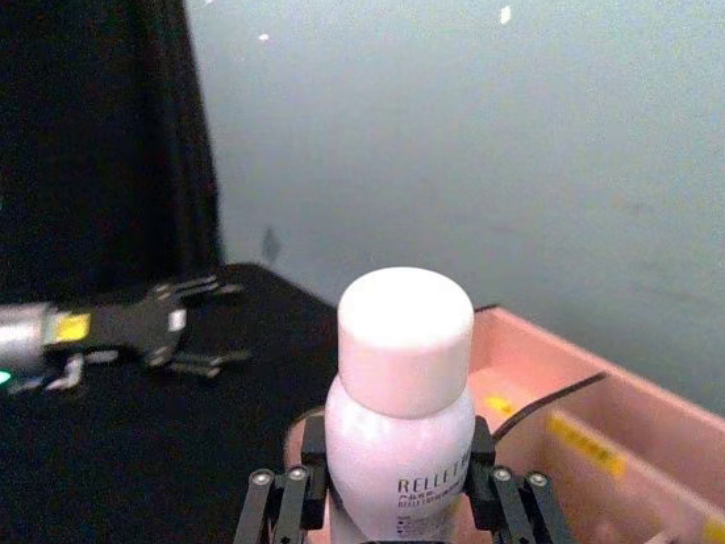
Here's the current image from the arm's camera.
The straight-line distance between the surface at x=636, y=290 and the surface at x=417, y=92 is 28.7 centimeters.
The depth of the surface at x=549, y=374 is 37.4 centimeters.
Looking at the surface at x=417, y=92 and the surface at x=126, y=513, the camera sits closer to the surface at x=126, y=513.
The scene depth at the surface at x=137, y=322 is 41.2 centimeters.
A string stretched from the surface at x=549, y=374 to the surface at x=482, y=498 would measure 26.4 centimeters.
